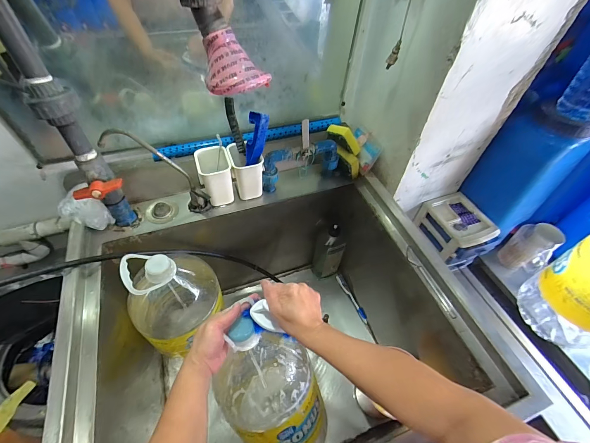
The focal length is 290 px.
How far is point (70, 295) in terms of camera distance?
1.719 feet

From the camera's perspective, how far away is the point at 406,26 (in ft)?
1.86

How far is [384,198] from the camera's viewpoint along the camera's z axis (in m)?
0.73

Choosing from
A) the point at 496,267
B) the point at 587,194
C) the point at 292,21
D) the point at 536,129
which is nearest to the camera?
the point at 292,21

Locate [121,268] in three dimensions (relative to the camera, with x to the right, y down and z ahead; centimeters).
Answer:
(-32.2, 8.7, 54.1)

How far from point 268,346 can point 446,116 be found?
56.4 cm

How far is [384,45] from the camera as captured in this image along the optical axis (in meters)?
0.64

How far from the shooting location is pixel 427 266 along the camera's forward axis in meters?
0.62

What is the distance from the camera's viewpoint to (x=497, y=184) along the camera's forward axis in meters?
0.80

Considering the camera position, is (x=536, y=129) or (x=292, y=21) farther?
(x=536, y=129)

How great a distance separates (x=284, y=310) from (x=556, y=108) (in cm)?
77.0

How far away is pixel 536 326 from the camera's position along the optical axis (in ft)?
2.59

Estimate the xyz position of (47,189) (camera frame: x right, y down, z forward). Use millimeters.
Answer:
(-606, -77, 712)

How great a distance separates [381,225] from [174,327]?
700mm

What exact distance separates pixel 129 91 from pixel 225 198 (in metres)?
0.53

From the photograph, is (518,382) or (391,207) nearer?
(518,382)

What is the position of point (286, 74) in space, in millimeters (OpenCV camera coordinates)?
(-19, -345, 683)

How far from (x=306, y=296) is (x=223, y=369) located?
0.20 metres

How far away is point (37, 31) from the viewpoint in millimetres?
511

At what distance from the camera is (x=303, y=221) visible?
114.1 centimetres

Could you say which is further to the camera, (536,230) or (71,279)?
(536,230)

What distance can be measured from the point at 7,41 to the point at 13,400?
0.76m

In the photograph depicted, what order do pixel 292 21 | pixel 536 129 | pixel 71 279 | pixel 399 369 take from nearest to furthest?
pixel 399 369 → pixel 71 279 → pixel 292 21 → pixel 536 129
